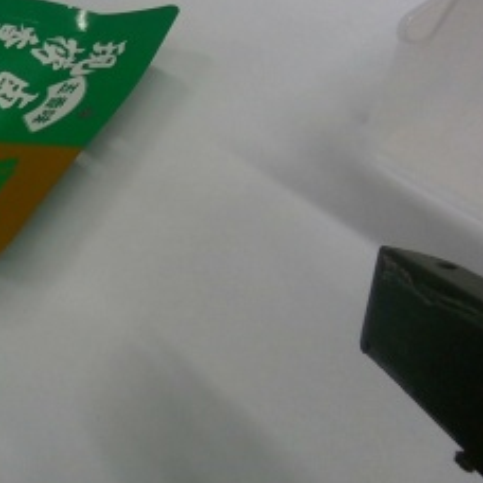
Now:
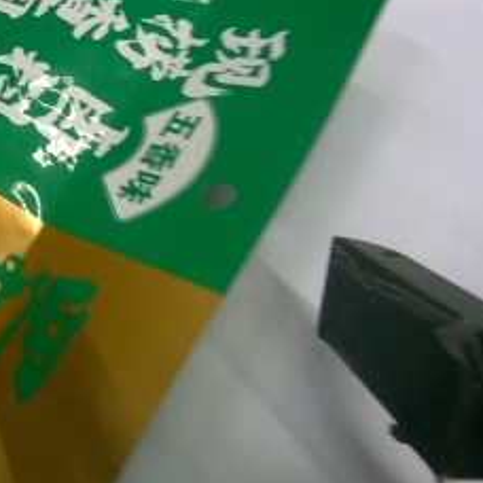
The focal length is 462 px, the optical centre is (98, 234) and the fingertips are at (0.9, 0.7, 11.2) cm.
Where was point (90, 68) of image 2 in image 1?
[15, 63]
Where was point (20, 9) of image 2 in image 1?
out of view
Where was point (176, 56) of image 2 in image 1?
[67, 57]
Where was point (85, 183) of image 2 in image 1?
[13, 119]
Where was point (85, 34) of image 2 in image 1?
[12, 46]
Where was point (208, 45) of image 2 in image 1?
[85, 51]
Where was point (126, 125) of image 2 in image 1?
[37, 92]
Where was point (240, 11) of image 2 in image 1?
[102, 34]
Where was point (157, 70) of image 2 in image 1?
[56, 65]
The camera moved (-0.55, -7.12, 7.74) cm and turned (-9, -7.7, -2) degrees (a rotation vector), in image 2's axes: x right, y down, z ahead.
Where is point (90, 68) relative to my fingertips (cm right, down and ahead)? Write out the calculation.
Match in image 1: (15, 63)
Lens distortion: small
Corrected for the turn = (15, 63) rotated by (9, 7.7, 2) degrees = (82, -24)
Shift in y = -24 - 68 = -92 px
Pixels from centre = -24 - 234 = -258 px
Depth = (focal length * move down - pixels from centre * move ahead) / shift = (462 * (-7.12) - (-258) * 7.74) / (-92) = (-3289.44 - (-1996.92)) / (-92) = -1292.52 / (-92) = 14.0 cm
Right of the camera = (x - centre x) * depth / focal length = (90 - 98) * 14.0 / 462 = -0.2 cm
Down from the camera = (y - centre y) * depth / focal length = (68 - 234) * 14.0 / 462 = -5.0 cm
From the fingertips = (right, down, depth) - fingertips = (-0.2, -5.0, 14.0) - (0.9, 0.7, 11.2) = (-1.1, -5.7, 2.8) cm
Would the fingertips close on that exact spot? no
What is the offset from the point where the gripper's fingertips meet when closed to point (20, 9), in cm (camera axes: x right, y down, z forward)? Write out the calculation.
Match in image 1: out of view, so can't triangulate
Estimated depth ~ 15.3 cm
Right of the camera = (x - centre x) * depth / focal length = (20 - 98) * 15.3 / 462 = -2.6 cm
Down from the camera = (y - centre y) * depth / focal length = (9 - 234) * 15.3 / 462 = -7.5 cm
From the fingertips = (right, down, depth) - fingertips = (-2.6, -7.5, 15.3) - (0.9, 0.7, 11.2) = (-3.5, -8.2, 4.1) cm
Would the fingertips close on that exact spot? no
